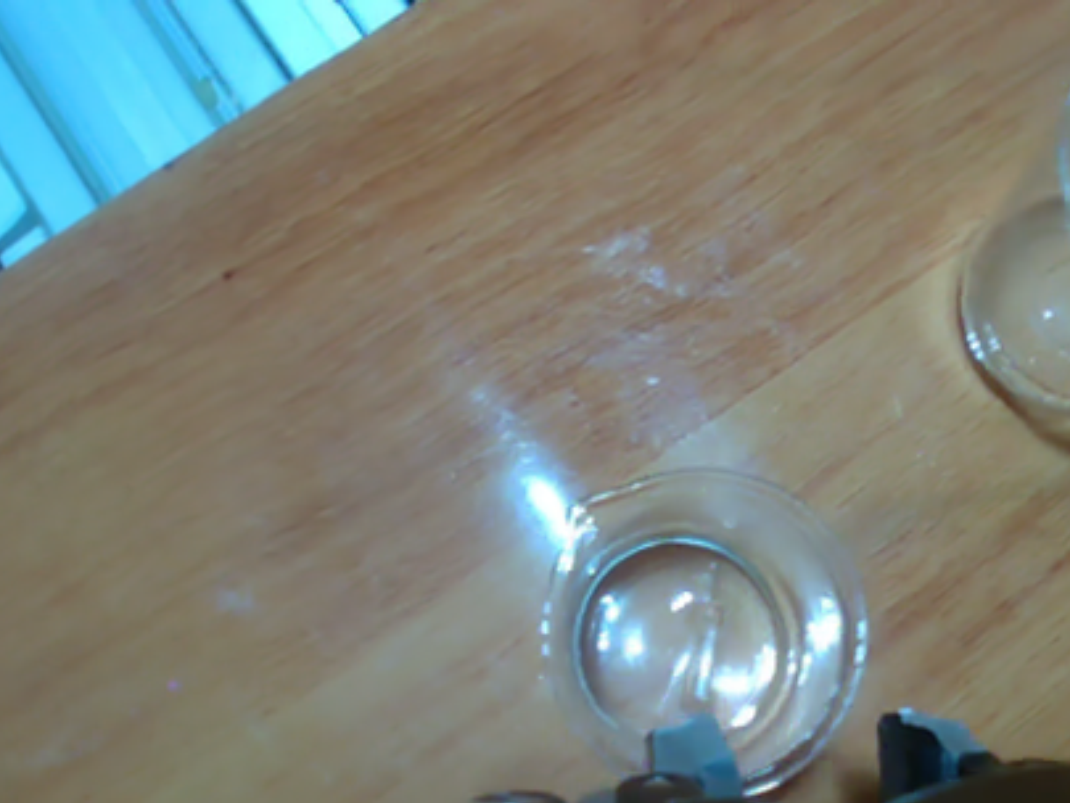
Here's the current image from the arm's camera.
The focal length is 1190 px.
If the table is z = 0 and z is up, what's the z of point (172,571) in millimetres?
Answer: Its height is 0 mm.
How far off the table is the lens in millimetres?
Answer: The camera is at 352 mm.
